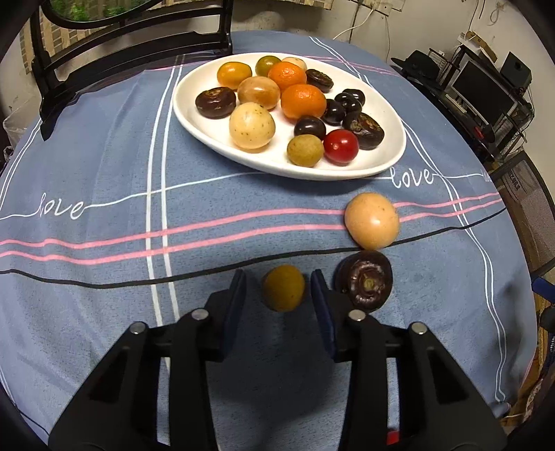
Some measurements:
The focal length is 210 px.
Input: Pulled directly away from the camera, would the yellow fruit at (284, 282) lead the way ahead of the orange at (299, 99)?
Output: no
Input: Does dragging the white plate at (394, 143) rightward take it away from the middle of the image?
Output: yes
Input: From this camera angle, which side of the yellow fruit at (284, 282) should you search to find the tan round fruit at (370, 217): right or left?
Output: right
